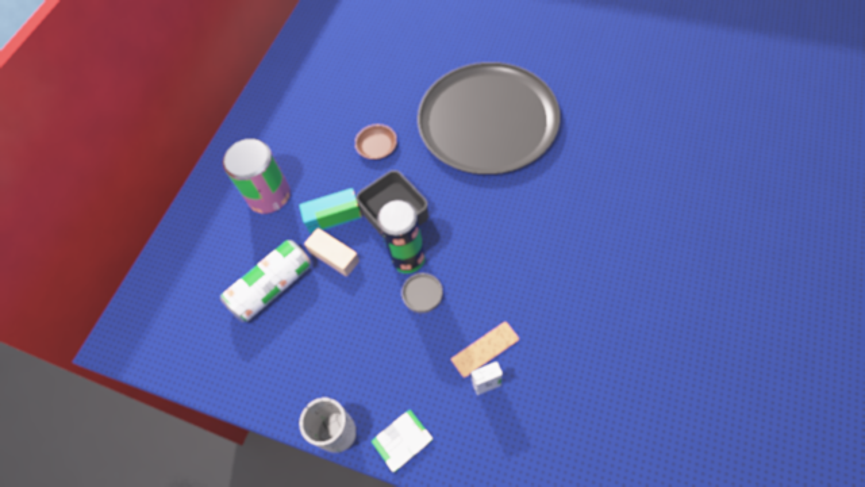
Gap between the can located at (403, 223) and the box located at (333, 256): 0.050 metres
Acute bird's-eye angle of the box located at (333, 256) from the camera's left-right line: 36 degrees
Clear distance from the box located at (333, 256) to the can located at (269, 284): 0.013 metres
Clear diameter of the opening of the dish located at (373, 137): 0.068 metres
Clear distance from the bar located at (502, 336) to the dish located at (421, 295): 0.077 metres
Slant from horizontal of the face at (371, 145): 1 degree
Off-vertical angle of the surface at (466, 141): 90 degrees
